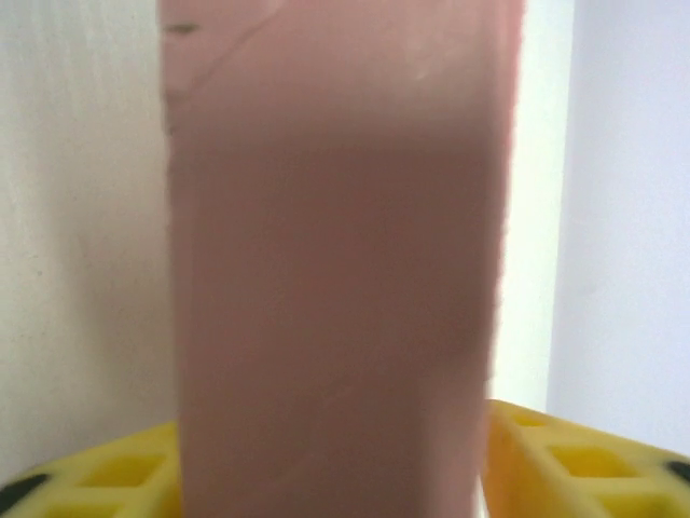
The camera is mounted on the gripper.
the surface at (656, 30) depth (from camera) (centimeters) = 36
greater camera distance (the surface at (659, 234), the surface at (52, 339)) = surface at (659, 234)
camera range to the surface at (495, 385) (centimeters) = 35
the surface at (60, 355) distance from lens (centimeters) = 10
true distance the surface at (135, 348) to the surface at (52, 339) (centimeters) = 2
